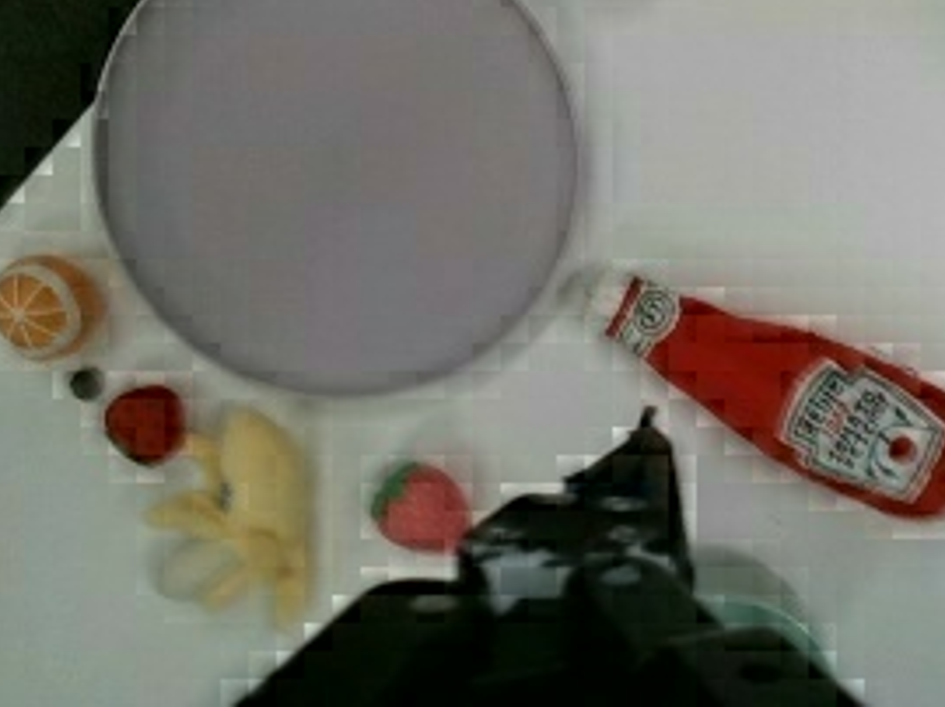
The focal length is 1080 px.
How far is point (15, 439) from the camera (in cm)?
56.9
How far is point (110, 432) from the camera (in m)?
0.56
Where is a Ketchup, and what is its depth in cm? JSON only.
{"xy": [869, 432], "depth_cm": 53.1}
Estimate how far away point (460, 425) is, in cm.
57.1
